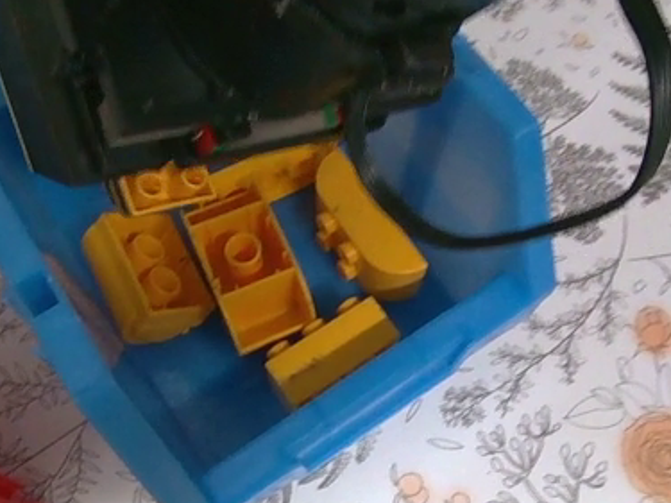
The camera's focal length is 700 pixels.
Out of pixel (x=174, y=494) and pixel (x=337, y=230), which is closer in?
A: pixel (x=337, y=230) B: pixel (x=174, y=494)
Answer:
B
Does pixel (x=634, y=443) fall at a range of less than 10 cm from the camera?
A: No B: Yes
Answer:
A
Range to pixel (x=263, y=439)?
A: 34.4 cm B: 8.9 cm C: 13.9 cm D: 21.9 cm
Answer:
D
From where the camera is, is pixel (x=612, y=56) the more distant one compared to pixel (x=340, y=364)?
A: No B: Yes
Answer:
B
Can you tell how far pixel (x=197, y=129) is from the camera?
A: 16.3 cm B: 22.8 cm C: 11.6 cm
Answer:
A
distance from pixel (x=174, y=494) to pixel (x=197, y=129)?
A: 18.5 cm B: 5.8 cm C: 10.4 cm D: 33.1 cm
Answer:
C
